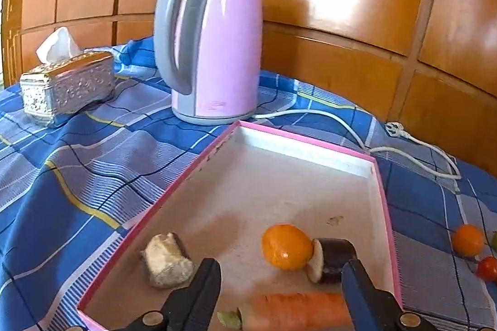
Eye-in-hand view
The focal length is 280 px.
1. Of the pink kettle @ 208,16 and the carrot @ 278,316, which sits deeper in the scene? Return JSON.
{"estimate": "pink kettle"}
2. Give me the width of the orange @ 286,246, please. Use cm. Return JSON.
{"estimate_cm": 3.8}
3. Estimate how far from the lens the tissue box @ 56,90 is. Use cm. Return JSON.
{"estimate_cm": 32.1}
4. which of the pink tray @ 258,176 and the orange @ 286,246 does the camera see from farther away
Return JSON.
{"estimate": "pink tray"}
